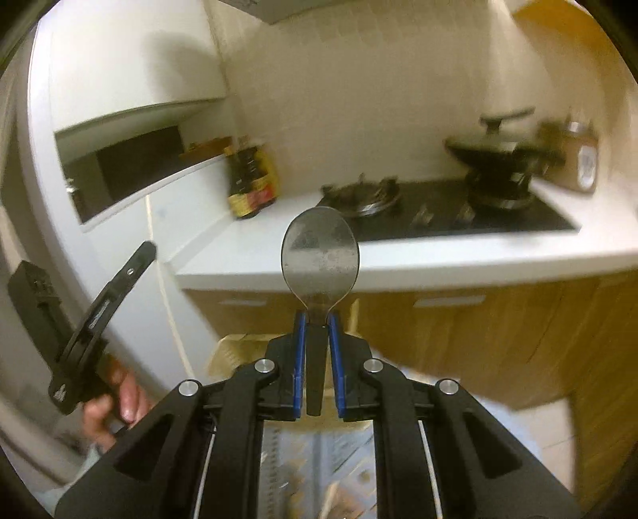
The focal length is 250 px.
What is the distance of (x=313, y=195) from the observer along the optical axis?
90.3cm

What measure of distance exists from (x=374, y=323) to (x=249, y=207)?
58.3 cm

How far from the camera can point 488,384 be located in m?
0.539

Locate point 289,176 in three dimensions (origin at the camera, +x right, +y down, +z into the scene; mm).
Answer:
(-120, -354, 994)

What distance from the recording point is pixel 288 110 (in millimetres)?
834

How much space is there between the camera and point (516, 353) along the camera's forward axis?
1.498 feet

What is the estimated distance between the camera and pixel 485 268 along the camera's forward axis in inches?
13.91

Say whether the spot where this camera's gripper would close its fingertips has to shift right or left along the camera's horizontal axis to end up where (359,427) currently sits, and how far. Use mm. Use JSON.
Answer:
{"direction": "right", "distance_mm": 56}

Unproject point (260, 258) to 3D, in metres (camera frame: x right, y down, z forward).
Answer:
(-0.130, -0.004, 0.556)

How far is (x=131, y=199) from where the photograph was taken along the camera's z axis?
0.493 m

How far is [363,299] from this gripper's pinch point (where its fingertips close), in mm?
365

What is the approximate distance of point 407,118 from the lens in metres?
0.735

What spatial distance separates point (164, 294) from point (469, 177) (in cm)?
91.6

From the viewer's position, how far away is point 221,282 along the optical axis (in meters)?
0.565

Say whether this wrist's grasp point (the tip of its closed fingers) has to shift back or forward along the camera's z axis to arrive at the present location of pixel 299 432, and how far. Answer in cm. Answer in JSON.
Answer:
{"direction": "forward", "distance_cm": 17.0}

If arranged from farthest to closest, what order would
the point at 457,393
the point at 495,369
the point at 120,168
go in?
the point at 120,168 > the point at 495,369 > the point at 457,393

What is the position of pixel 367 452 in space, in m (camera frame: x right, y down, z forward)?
(0.067, 0.255, 0.249)

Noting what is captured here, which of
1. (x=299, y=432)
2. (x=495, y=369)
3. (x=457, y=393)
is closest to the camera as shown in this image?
(x=457, y=393)

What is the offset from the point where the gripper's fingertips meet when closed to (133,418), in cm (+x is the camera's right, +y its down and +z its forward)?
(-16.4, 10.3, 0.8)

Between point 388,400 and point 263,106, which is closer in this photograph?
point 388,400

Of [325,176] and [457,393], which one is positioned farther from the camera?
[325,176]

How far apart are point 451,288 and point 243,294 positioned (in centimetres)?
46.6

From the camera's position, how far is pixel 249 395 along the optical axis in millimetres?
66

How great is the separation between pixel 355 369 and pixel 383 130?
0.902 m

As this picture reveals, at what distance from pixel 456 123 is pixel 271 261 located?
0.797 meters

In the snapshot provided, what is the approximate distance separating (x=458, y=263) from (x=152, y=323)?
2.377ft

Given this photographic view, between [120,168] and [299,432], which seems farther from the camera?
[120,168]
